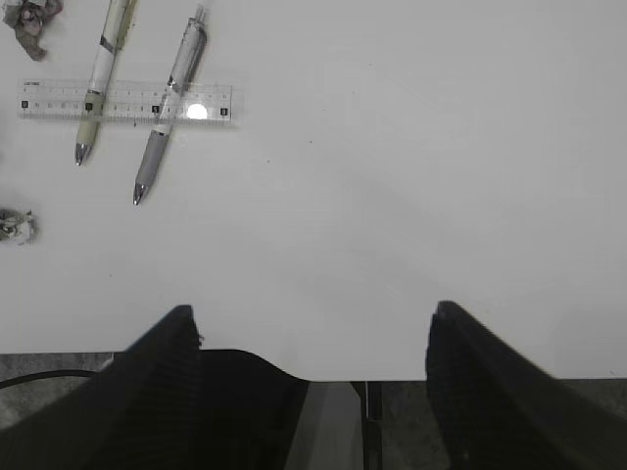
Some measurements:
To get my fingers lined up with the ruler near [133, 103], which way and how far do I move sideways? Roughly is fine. Something like 12 cm left.
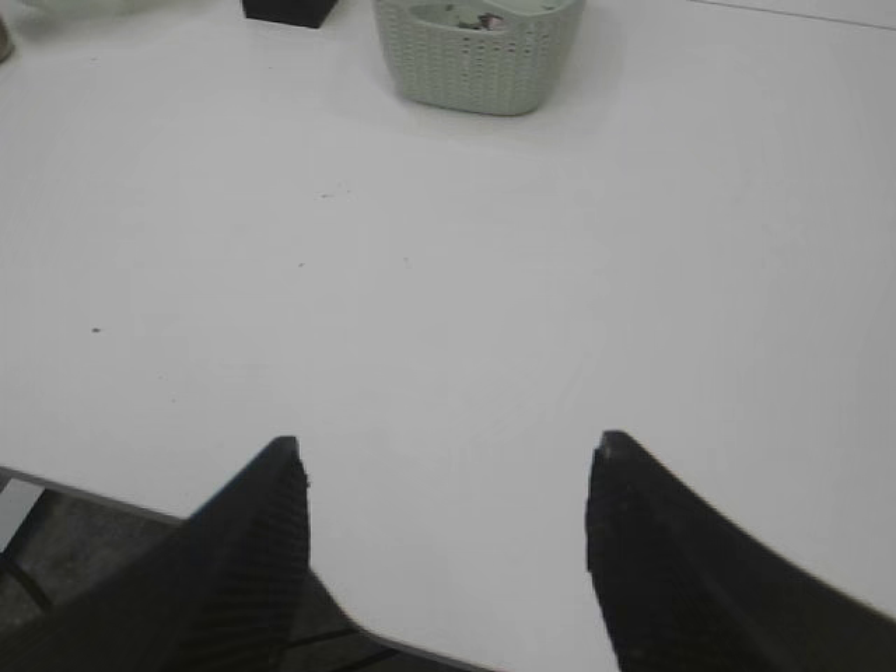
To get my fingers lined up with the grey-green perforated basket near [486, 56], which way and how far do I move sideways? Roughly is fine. Something like 4 cm right.
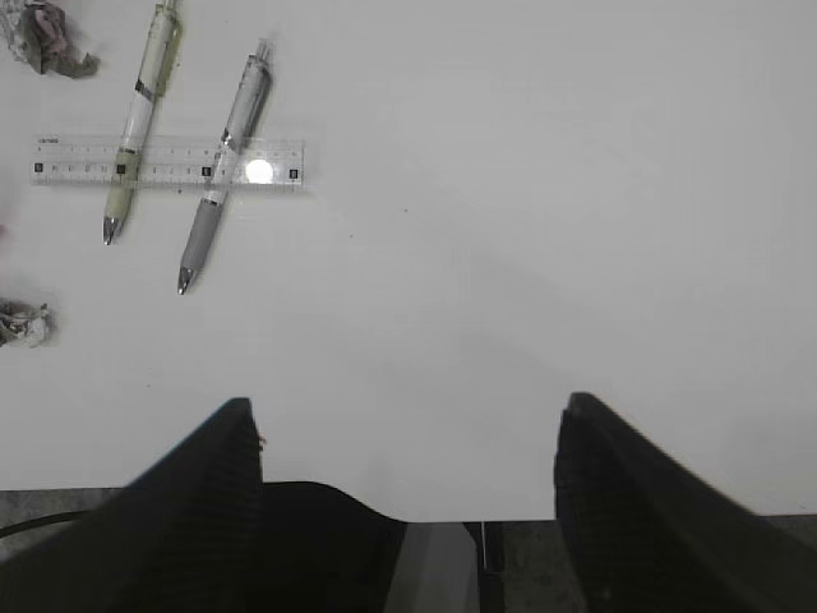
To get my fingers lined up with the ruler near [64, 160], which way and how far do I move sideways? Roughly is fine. Something like 19 cm left.
